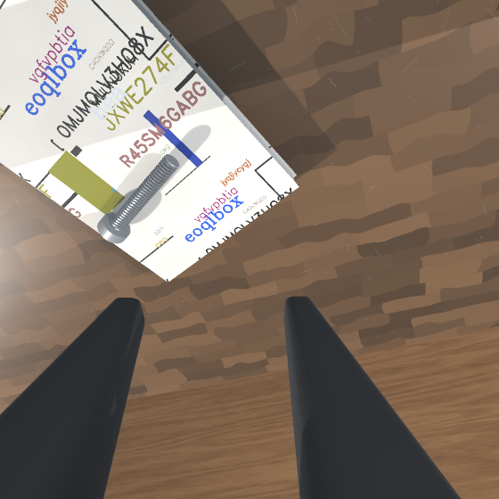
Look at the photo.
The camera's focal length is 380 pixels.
1. Would the bolt at column 118, row 222 remain out ahead of the end effector after it moves 5 cm forward? Yes or no?
yes
2. Please identify which of the book at column 121, row 120 and point column 486, row 259 is closest to the gripper fingertips.
book at column 121, row 120
3. With respect to the gripper, is the bolt at column 118, row 222 located on the left or on the right?
left
4. Does point column 275, row 12 lie on the left-hand or right-hand side of the gripper?
right
5. Would the tool's pointing direction hit within 3.3 cm of point column 339, row 102? Yes or no?
no
6. How far ahead of the fingertips, along the gripper's axis, is point column 339, row 102? Give it in centimeters. Leave out the unit.
14.8
